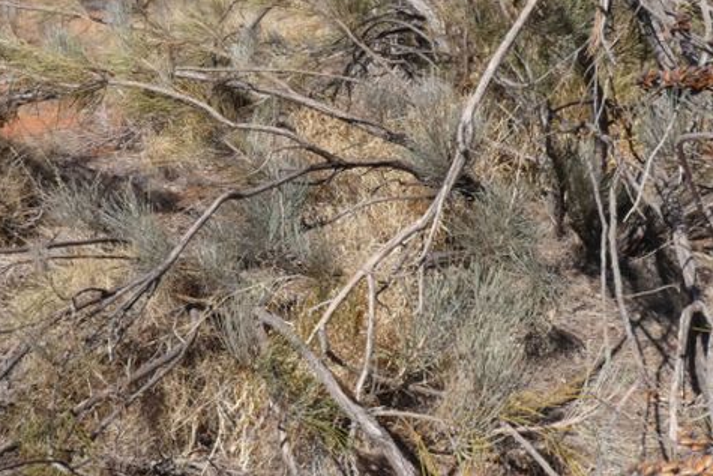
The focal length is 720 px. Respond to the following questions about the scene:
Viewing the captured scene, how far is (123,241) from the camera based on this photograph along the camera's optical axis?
2.80m

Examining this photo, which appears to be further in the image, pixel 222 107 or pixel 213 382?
pixel 222 107

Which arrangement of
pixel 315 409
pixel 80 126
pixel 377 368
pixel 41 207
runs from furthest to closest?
pixel 80 126 > pixel 41 207 > pixel 377 368 > pixel 315 409

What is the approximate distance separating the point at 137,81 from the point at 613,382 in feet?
6.25

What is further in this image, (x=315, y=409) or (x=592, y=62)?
(x=592, y=62)

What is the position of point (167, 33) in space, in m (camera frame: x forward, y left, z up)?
(3.74, 1.02, 1.10)

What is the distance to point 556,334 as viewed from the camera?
267 cm

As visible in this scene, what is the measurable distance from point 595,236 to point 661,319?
405mm

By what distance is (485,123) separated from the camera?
2644 millimetres

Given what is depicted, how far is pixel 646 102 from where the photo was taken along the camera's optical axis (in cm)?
203

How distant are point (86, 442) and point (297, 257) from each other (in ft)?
3.55

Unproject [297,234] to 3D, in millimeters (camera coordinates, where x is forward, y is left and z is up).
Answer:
(2772, 232, 13)

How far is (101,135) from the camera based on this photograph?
5.27 metres

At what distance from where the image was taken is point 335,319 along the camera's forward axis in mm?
2423

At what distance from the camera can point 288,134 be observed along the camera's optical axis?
8.48 feet

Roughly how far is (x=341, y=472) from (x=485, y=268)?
2.84ft

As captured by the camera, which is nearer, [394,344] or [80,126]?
[394,344]

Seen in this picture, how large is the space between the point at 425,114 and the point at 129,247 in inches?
51.6

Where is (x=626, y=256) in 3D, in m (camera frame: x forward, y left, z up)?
(2.83, -0.97, -0.06)

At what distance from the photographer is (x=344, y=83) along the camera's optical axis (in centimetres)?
424

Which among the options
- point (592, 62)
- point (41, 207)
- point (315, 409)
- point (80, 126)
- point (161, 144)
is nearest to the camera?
point (315, 409)

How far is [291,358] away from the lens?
2169 mm

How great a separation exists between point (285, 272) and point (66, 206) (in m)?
1.08
